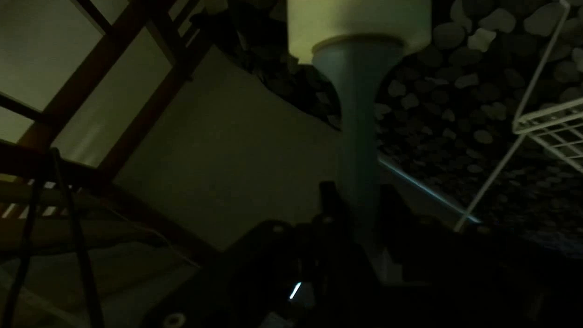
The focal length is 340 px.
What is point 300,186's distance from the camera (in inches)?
50.95

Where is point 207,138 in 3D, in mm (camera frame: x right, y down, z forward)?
(-322, -98, 1314)

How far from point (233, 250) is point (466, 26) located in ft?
1.901

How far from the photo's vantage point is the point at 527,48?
536 mm

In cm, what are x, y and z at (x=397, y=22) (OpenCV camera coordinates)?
(4.1, -5.4, 13.1)

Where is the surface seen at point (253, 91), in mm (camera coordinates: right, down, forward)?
(-150, -288, 1357)

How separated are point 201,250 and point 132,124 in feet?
1.706

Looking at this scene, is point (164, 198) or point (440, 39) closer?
point (440, 39)

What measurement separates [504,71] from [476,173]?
0.467 meters

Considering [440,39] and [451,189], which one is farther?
[451,189]

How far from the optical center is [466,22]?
1.745 ft

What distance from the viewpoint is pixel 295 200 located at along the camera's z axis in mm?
1281

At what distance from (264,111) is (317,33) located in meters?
1.221

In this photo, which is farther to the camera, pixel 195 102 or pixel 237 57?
pixel 195 102

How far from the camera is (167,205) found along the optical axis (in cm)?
125.0

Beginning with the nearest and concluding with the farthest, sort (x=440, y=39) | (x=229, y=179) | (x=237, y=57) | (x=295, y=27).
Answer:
(x=295, y=27), (x=440, y=39), (x=237, y=57), (x=229, y=179)

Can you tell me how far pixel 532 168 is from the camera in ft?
2.695

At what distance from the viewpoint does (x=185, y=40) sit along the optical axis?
1.186 m

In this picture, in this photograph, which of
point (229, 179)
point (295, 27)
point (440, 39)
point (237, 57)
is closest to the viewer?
point (295, 27)

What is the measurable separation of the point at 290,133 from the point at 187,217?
49.6 centimetres

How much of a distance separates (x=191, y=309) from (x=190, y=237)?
122.2cm

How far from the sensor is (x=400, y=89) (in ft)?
2.749

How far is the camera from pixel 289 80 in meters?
1.096
